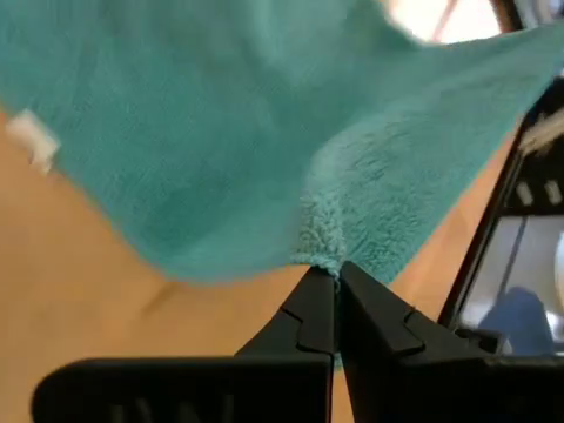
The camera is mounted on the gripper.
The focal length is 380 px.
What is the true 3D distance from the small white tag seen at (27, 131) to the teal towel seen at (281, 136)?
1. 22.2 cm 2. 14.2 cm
2
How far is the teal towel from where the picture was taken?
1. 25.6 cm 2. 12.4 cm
1
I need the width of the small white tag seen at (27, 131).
1.2 cm.
